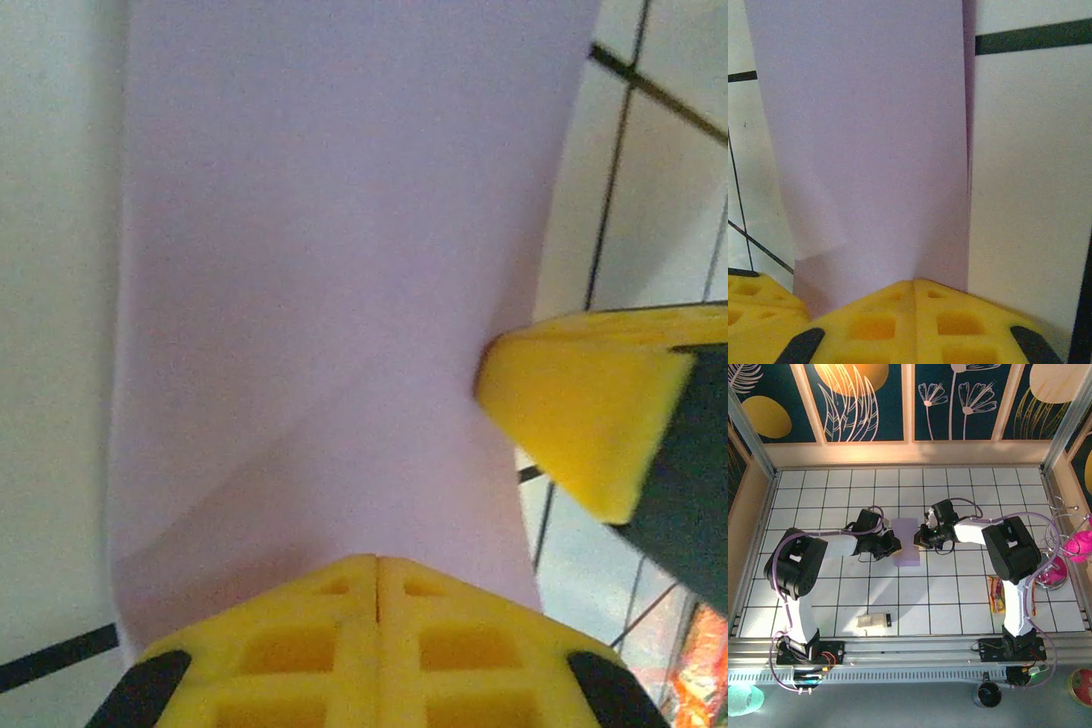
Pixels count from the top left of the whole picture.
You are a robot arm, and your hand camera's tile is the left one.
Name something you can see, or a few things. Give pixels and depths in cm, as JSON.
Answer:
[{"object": "paper", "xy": [334, 275], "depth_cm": 9.3}]

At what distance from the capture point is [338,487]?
0.345ft

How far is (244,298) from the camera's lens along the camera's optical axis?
3.24 inches

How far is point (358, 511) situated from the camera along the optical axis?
0.363ft

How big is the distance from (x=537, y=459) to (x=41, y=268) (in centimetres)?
9.6

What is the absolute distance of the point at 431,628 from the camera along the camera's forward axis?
2.78 inches

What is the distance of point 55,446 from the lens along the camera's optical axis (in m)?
0.069

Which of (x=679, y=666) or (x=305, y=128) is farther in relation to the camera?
(x=679, y=666)

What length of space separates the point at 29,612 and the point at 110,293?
0.040 meters

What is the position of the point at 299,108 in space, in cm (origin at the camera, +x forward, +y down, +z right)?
(8.1, -3.5, -0.9)

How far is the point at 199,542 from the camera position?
8.6cm

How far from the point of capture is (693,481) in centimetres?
11.3

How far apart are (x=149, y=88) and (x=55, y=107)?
1.1 cm

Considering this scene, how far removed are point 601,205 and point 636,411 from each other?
0.208 feet

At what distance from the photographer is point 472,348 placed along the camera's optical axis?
4.90 inches

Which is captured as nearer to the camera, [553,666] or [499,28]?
[553,666]

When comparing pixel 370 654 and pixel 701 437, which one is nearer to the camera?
pixel 370 654

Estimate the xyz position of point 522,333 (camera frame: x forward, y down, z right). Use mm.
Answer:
(130, -7, 34)
